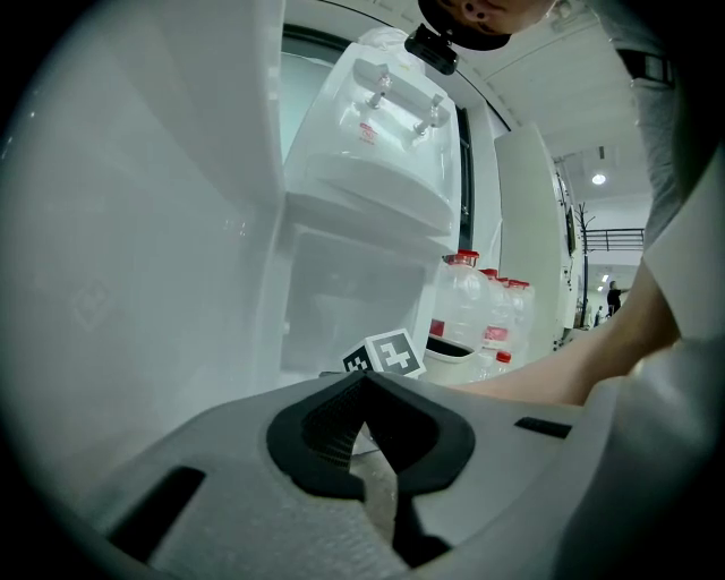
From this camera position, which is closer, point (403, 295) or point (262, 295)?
point (262, 295)

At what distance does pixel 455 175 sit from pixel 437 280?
216 millimetres

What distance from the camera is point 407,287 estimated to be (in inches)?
12.00

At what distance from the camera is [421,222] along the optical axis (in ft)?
0.765

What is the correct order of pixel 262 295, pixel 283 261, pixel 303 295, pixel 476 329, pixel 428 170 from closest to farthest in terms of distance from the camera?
pixel 262 295
pixel 283 261
pixel 303 295
pixel 428 170
pixel 476 329

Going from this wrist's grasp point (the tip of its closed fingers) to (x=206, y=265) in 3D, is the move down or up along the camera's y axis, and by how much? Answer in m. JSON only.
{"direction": "up", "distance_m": 0.070}

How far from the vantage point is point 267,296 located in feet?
0.650

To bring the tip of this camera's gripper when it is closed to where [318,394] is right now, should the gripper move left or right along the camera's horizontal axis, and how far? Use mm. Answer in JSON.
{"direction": "left", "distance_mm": 29}

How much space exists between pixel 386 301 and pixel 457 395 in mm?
231

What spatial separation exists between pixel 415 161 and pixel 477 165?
1.631 metres

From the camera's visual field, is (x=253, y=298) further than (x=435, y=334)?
No

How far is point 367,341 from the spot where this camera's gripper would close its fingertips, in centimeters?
8.9

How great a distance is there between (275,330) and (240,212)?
15.4 centimetres

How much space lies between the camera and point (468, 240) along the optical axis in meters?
1.243

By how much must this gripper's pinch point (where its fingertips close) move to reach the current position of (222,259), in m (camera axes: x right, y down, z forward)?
(-0.120, -0.076, 0.004)

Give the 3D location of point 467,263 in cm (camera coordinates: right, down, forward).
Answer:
(38.8, -9.2, 56.7)

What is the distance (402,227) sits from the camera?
23.4cm

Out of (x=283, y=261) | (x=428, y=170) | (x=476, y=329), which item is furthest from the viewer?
(x=476, y=329)

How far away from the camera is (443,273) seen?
0.589m

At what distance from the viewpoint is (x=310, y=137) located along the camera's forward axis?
6.83 inches

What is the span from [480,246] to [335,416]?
1.484 meters

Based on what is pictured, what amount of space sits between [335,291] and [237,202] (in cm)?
18.4

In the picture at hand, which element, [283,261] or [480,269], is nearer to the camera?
[283,261]

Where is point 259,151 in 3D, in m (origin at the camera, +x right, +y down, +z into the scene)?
(-0.062, -0.084, 0.078)

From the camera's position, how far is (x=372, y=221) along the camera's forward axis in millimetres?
221

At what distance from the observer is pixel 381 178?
182mm

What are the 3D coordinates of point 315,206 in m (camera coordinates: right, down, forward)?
(-0.057, -0.101, 0.195)
